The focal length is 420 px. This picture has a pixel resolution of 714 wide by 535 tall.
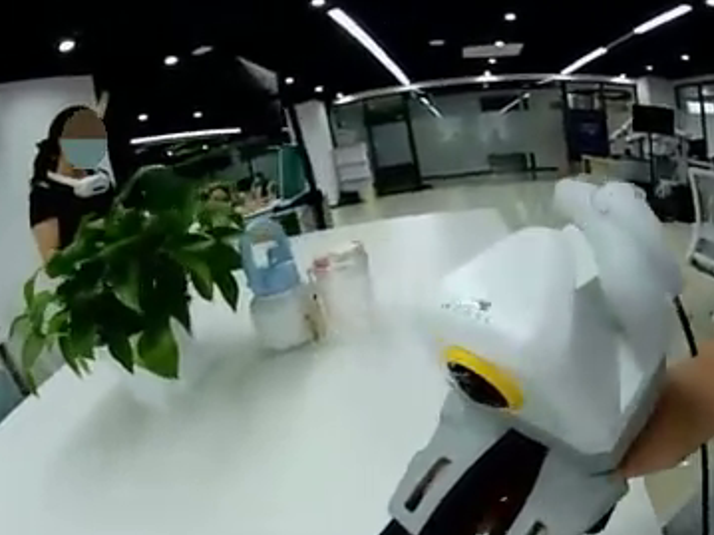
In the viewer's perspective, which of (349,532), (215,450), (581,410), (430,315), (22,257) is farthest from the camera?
(22,257)

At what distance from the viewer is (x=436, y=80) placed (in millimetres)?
5932

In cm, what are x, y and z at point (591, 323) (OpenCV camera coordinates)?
(6.1, 1.2, 9.8)

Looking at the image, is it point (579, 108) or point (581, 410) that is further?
point (579, 108)

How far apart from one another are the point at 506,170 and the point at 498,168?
12.4 cm

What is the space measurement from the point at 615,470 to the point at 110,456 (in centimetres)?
59.0

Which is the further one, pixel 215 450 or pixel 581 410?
pixel 215 450

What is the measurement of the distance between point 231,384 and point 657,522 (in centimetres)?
56.4

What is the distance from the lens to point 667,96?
4.819 meters

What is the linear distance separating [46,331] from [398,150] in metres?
6.114

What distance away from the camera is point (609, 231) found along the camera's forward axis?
0.329ft

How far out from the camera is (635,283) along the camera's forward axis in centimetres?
9.2

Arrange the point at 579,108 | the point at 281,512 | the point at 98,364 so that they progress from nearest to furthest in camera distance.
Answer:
the point at 281,512
the point at 98,364
the point at 579,108

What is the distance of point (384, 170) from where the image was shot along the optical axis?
6263 mm

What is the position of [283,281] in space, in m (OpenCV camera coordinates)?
(-0.113, 0.019, 0.643)

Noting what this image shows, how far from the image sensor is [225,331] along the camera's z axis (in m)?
0.818

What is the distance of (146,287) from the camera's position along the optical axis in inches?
19.21

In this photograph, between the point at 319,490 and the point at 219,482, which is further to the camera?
the point at 219,482

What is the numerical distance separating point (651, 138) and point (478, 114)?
2.609m

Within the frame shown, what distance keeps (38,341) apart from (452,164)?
20.522 feet

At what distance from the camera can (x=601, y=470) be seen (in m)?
0.109

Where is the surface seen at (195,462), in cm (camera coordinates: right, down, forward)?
(-19.1, 21.5, 42.2)

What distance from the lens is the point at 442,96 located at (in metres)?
5.983
